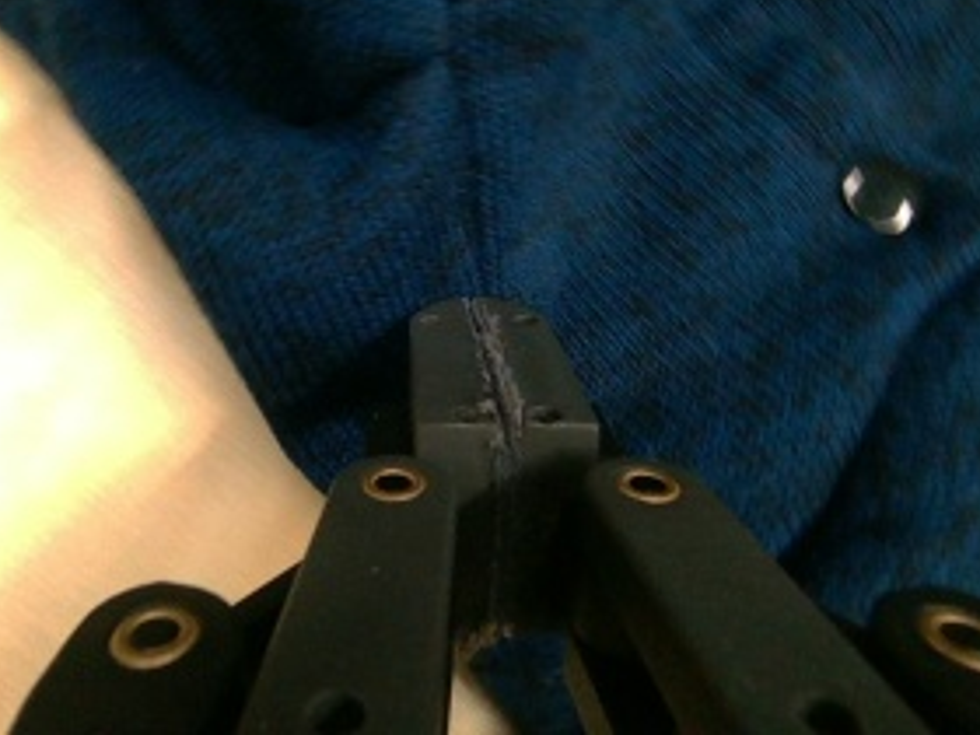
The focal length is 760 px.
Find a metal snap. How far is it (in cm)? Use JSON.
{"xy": [876, 201], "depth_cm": 12.5}
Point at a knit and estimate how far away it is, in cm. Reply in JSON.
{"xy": [719, 89], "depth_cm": 12.7}
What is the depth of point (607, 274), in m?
0.11
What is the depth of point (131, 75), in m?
0.10
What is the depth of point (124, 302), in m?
0.11
